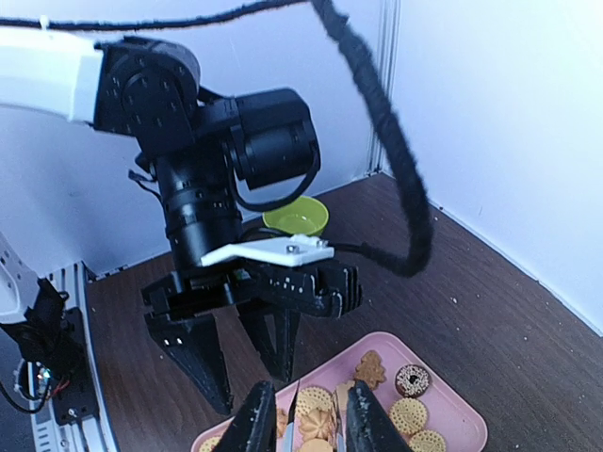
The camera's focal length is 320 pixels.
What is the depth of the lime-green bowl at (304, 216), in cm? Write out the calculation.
Actual size ≈ 11.4 cm
Edge pixels: (263, 215), (328, 215)
Size in the image = 328 - 263 = 65 px
Depth = focal length * actual size / size in the image = 320 * 11.4 / 65 = 56.1 cm
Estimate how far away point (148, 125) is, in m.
0.171
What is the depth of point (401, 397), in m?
0.346
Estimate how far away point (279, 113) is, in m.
0.207
